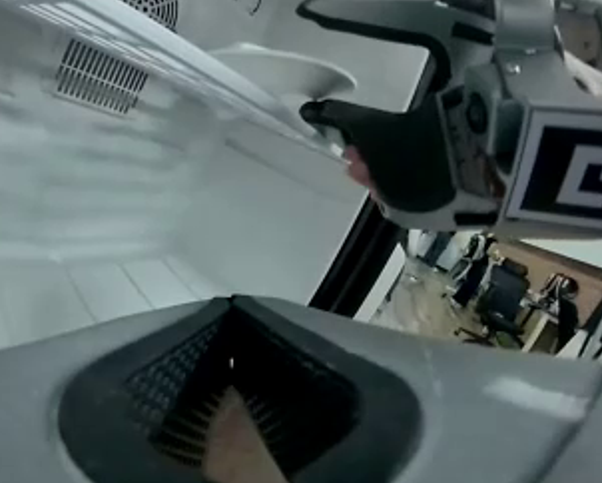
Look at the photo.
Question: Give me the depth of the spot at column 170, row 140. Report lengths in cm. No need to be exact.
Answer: About 31 cm.

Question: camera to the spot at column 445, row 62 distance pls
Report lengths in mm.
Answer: About 140 mm.

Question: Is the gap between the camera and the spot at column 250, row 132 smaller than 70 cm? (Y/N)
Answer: Y.

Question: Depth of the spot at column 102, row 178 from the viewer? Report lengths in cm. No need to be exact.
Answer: About 26 cm.

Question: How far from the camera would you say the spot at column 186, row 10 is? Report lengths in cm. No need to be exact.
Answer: About 22 cm.

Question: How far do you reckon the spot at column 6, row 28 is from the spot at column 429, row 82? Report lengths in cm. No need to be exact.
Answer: About 39 cm.

